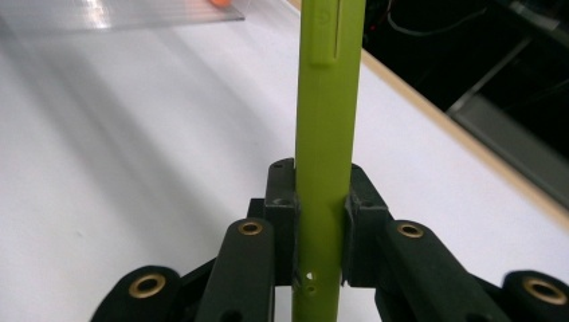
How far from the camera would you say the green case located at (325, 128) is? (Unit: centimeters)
I'd say 7.3cm.

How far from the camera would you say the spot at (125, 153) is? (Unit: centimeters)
I'd say 18.3cm.

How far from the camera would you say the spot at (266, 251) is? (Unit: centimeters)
I'd say 6.0cm.

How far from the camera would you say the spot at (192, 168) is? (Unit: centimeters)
I'd say 19.4cm.

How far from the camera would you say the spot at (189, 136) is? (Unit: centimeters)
I'd say 21.0cm.

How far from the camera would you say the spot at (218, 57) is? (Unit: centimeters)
I'd say 28.3cm.

